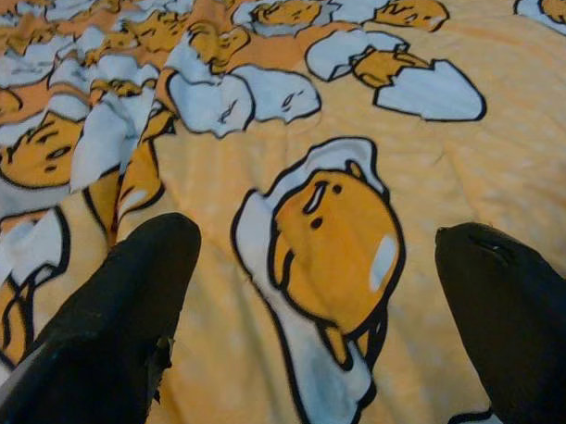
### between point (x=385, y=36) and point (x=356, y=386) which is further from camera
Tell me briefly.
Between point (x=385, y=36) and point (x=356, y=386), the one lying at greater depth is point (x=385, y=36).

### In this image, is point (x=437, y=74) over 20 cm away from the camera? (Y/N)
Y

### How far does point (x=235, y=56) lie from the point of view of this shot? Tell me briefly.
Point (x=235, y=56) lies at roughly 54 cm from the camera.

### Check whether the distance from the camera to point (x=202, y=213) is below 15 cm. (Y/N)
N

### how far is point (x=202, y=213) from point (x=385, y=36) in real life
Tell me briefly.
Point (x=385, y=36) and point (x=202, y=213) are 39 cm apart.

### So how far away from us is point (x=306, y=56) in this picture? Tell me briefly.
Looking through the camera, point (x=306, y=56) is about 51 cm away.

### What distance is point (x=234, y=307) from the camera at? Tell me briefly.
The estimated depth of point (x=234, y=307) from the camera is 24 cm.

